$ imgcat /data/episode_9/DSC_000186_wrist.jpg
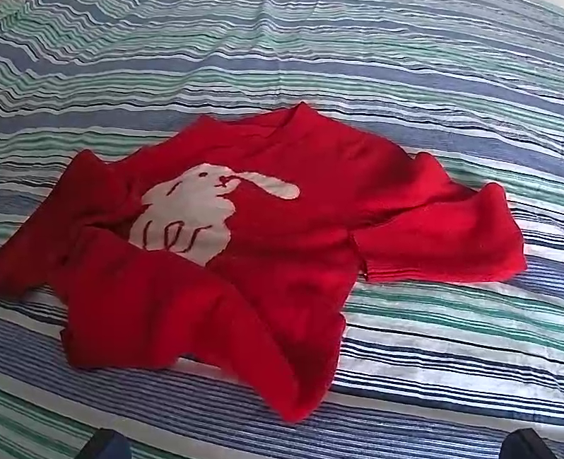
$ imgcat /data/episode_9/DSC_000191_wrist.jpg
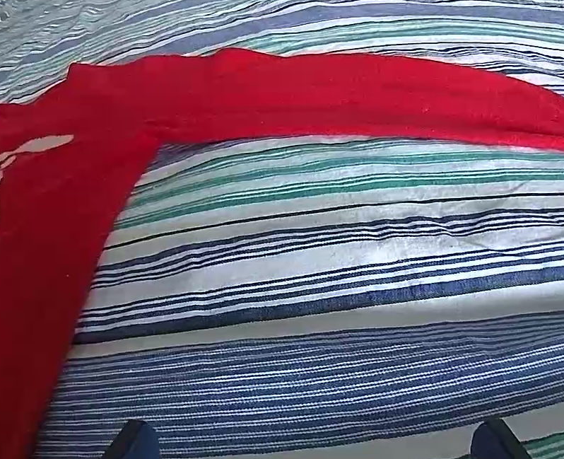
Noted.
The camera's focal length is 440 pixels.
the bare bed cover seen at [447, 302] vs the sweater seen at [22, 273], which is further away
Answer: The sweater
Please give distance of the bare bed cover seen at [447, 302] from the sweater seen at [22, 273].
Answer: 0.236 meters
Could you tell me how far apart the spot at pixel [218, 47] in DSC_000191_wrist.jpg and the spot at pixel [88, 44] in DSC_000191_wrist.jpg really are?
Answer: 0.299 meters
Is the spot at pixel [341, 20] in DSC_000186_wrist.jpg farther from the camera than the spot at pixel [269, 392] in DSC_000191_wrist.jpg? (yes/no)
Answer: Yes
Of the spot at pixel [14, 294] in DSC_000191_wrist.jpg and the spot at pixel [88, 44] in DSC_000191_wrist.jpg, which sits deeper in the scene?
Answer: The spot at pixel [88, 44] in DSC_000191_wrist.jpg
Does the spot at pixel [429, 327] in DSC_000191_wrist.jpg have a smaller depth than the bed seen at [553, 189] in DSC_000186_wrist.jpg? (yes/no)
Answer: Yes
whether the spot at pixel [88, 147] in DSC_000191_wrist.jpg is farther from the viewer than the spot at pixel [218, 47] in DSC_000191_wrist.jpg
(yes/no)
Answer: No
